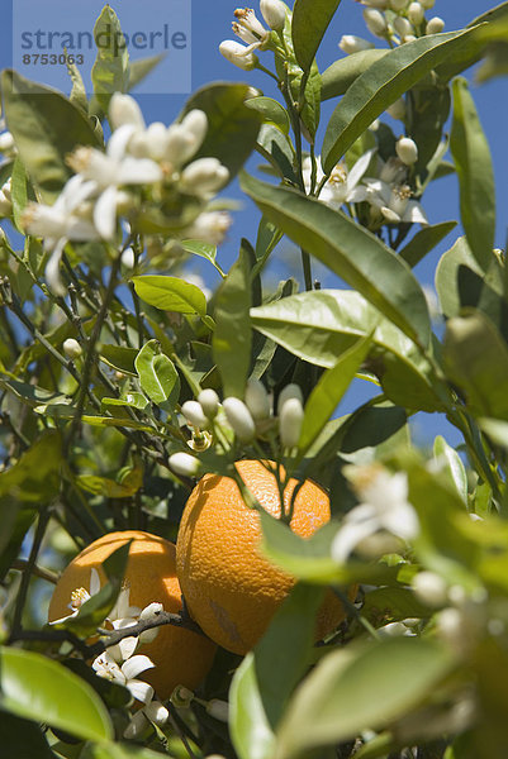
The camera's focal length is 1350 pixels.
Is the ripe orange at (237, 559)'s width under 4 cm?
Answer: No
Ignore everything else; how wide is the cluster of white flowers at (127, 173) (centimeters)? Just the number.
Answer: 6.6
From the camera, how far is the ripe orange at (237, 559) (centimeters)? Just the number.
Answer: 52.4
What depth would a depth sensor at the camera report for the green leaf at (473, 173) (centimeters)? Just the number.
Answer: 48.7
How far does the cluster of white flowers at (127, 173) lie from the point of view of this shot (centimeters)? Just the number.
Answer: 44.2
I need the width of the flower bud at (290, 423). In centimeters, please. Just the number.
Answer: 0.8
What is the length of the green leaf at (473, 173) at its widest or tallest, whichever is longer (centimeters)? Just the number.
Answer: 7.0
